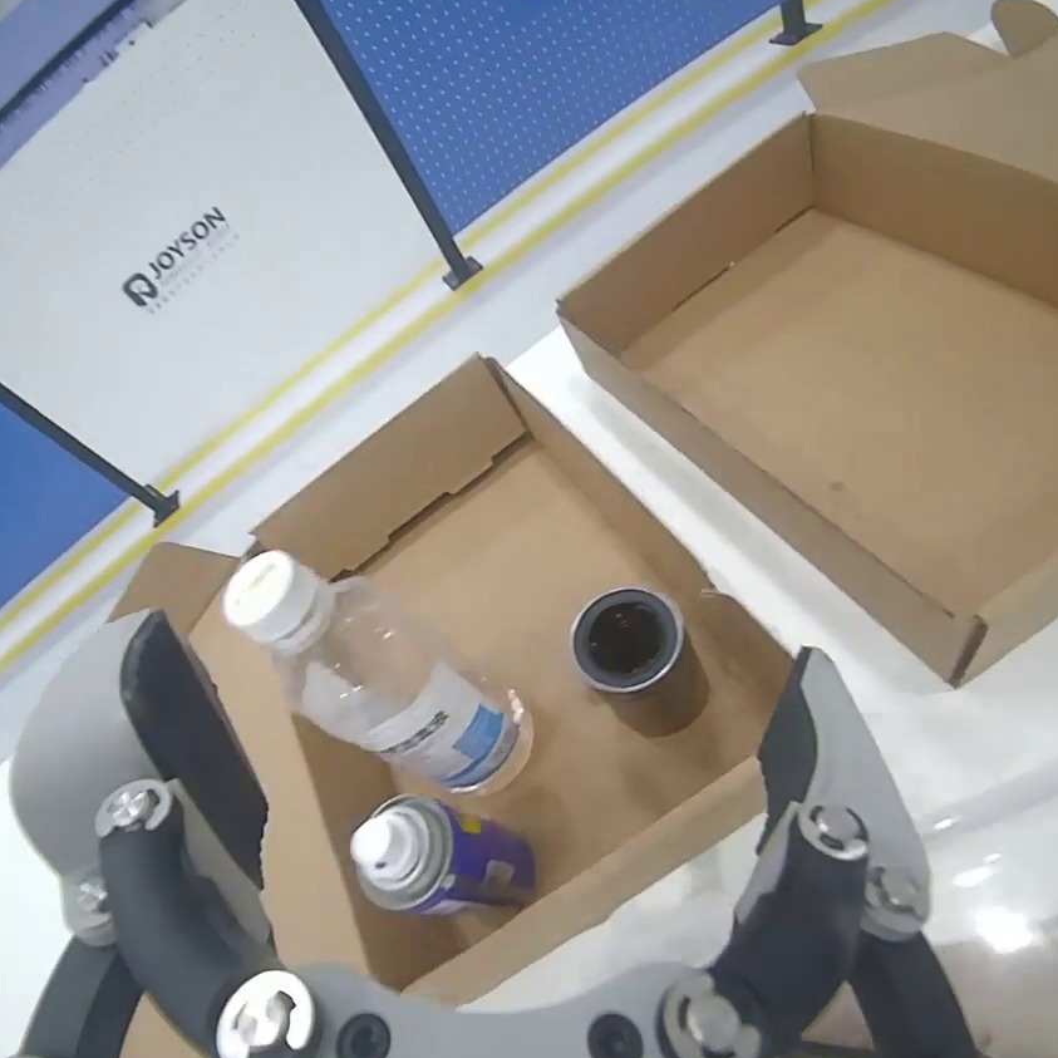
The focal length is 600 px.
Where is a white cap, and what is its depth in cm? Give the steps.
Location: (275, 594)
Opposite edges: (247, 634), (296, 561)
Apparent size = √((296 − 247)² + (634 − 561)²) = 88 px
Actual size ≈ 3.0 cm
Depth = focal length × actual size / apparent size = 600 × 3.0 / 88 = 20.5 cm
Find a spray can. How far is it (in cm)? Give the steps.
Location: (426, 856)
Opposite edges: (443, 803), (443, 914)
Apparent size = 914 − 803 = 111 px
Actual size ≈ 4.4 cm
Depth = focal length × actual size / apparent size = 600 × 4.4 / 111 = 23.8 cm
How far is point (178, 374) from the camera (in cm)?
211.3
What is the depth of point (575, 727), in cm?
32.6
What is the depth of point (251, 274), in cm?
197.5
